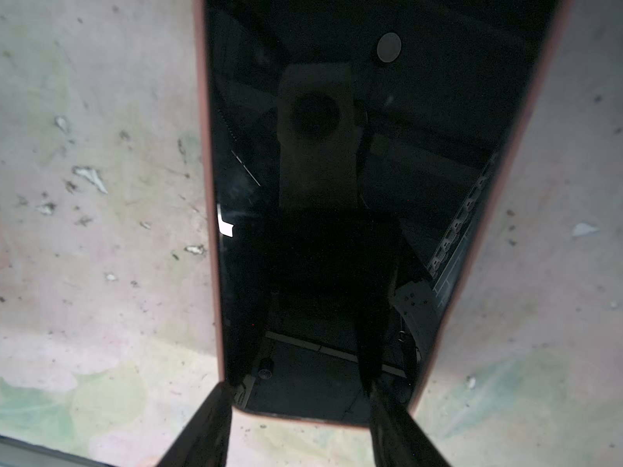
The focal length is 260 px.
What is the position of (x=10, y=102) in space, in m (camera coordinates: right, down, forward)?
(-0.086, -0.035, 0.071)

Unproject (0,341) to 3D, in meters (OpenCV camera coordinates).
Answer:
(-0.133, 0.043, 0.102)

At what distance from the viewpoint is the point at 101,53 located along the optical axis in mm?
68

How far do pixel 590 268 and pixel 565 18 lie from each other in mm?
68

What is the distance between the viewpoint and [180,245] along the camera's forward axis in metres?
0.087

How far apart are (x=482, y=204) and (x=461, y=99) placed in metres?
0.029

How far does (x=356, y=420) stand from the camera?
4.34 inches

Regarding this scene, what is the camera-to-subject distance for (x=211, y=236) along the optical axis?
8.5 centimetres

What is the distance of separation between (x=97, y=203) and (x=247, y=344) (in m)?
0.069

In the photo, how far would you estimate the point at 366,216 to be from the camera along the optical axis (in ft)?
0.273

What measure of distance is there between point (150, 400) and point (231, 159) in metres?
0.111

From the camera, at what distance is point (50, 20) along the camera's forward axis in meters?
0.065

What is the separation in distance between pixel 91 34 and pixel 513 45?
105mm

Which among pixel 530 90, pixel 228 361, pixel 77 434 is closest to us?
pixel 530 90

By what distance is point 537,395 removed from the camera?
0.356 ft

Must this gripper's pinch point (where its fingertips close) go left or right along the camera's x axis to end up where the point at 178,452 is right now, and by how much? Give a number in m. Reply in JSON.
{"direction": "left", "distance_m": 0.026}

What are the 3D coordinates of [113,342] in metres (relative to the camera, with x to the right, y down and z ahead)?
(-0.082, 0.042, 0.102)

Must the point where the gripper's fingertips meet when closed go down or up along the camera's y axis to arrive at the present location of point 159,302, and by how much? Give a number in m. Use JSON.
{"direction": "up", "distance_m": 0.030}

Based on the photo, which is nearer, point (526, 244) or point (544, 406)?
point (526, 244)

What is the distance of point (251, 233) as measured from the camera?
0.085m

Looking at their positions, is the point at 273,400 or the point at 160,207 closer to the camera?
the point at 160,207

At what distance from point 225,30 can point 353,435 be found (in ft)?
0.491

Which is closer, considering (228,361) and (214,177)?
(214,177)

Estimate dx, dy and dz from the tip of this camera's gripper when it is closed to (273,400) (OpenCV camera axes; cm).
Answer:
(-0.9, 1.2, 1.6)

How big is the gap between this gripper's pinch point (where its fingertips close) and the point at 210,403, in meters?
0.029

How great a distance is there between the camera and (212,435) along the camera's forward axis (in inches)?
2.76

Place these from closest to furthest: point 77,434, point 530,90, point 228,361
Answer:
1. point 530,90
2. point 228,361
3. point 77,434
